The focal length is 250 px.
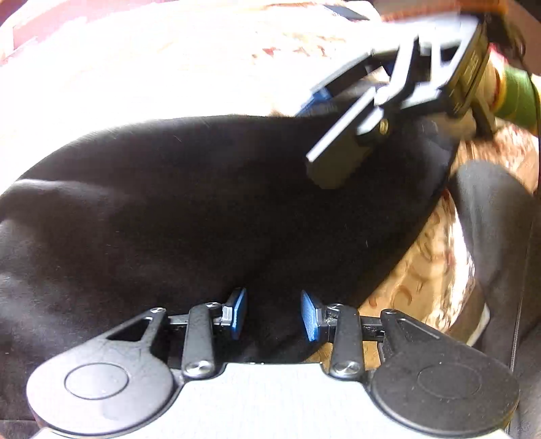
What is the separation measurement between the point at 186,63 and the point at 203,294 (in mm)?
371

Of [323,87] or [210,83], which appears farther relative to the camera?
[210,83]

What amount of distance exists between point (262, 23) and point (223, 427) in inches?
28.62

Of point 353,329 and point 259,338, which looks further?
point 259,338

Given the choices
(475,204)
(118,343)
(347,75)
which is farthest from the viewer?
(475,204)

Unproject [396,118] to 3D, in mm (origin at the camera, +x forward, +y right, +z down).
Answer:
(106, 64, -58)

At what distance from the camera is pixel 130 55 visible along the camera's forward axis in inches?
13.22

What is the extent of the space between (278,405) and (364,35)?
2.679 feet

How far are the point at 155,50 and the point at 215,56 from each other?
5.45 inches

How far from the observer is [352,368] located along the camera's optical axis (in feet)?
0.186

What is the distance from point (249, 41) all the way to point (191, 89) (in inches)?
9.07

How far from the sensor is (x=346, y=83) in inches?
5.43

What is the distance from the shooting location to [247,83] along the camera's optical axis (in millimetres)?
293

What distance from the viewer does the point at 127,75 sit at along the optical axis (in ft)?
0.940

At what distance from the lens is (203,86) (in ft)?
0.925

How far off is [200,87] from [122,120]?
11.3cm

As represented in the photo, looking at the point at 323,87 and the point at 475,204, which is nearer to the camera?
the point at 323,87

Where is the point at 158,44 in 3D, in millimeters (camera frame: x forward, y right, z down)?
(369, -231, -390)

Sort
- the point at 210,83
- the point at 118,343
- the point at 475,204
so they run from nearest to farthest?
the point at 118,343 < the point at 475,204 < the point at 210,83

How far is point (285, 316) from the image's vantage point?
152mm

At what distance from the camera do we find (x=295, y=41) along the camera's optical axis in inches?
16.09

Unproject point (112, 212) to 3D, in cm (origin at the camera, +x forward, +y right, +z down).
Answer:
(13.1, -9.6, -1.2)

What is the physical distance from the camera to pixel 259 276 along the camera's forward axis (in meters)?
0.155
